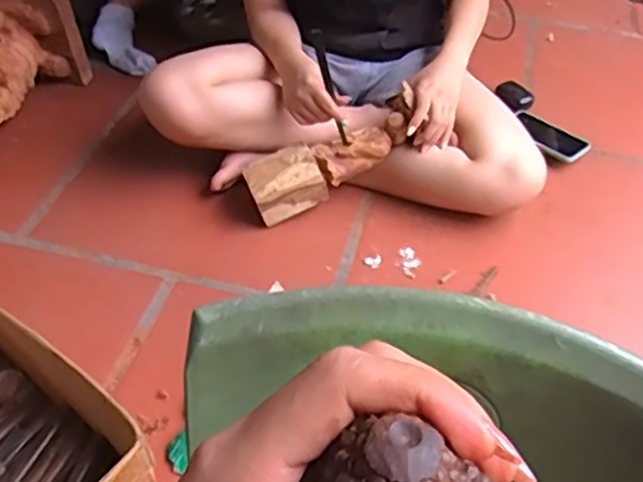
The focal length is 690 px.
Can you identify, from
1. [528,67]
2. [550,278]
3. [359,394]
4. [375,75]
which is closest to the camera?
[359,394]

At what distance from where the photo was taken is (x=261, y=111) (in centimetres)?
105.1

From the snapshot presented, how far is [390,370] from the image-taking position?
6.37 inches

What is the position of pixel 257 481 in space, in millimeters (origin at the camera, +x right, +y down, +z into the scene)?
(-15, 57, 161)

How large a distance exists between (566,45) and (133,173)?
0.953 meters

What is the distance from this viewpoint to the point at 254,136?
3.494 ft

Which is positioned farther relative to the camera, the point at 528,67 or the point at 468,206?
the point at 528,67

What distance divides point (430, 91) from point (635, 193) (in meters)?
0.403

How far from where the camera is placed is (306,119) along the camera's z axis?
40.52 inches

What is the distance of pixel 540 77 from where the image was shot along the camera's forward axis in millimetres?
1391

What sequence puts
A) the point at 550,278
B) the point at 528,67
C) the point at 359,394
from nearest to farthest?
1. the point at 359,394
2. the point at 550,278
3. the point at 528,67

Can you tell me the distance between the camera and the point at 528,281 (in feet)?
3.331

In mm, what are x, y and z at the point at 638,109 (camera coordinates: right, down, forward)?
(613, -254, 1325)

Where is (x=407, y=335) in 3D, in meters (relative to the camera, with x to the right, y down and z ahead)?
(0.046, 0.050, 0.364)

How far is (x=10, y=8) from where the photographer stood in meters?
1.176

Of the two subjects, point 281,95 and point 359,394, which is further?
point 281,95

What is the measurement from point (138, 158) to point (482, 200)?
577mm

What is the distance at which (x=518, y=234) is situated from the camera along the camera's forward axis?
1.074m

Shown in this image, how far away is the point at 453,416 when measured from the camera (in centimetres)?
15.8

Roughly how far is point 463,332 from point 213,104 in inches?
28.92

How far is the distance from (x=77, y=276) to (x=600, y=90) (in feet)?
3.438

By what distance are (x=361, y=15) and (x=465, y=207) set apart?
353 millimetres

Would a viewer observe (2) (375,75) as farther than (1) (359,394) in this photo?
Yes
